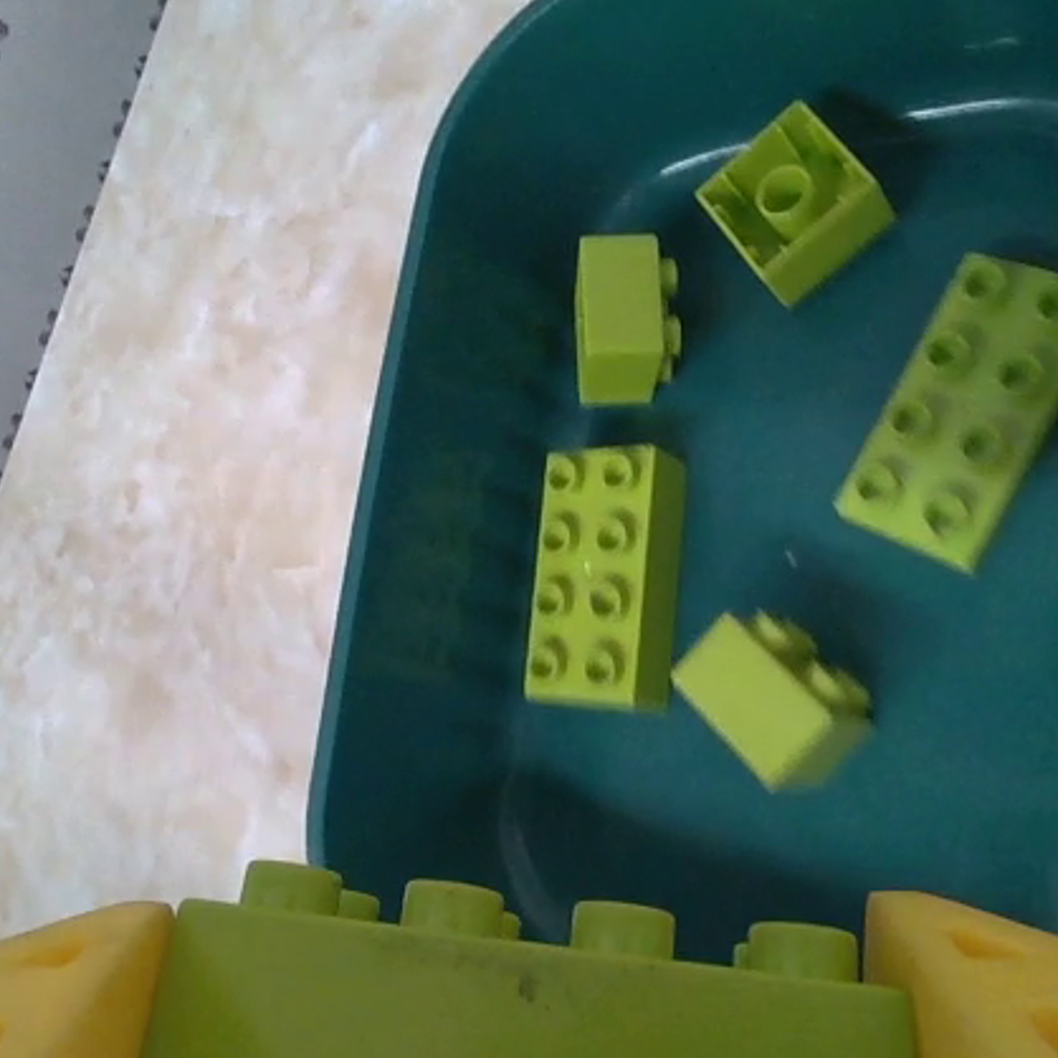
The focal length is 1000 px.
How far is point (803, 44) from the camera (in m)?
0.226
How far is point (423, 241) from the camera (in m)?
0.240
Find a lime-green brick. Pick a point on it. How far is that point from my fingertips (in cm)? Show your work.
Where the fingertips would meet: pixel (505, 954), depth ≈ 9.3 cm
Lime-green brick: pixel (798, 206), depth ≈ 22.8 cm
Forward = object depth − fingertip depth = 22.8 − 9.3 = 13.5 cm
Right of the fingertips ≈ 6.8 cm
Down from the fingertips ≈ -12.1 cm
Total distance = √(forward² + right² + down²) = √(13.5² + 6.8² + (-12.1)²) = 19.4 cm
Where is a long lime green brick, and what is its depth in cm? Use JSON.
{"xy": [429, 1046], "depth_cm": 7.9}
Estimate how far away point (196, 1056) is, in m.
0.081
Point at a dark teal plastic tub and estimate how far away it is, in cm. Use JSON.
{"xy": [1036, 105], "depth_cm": 21.7}
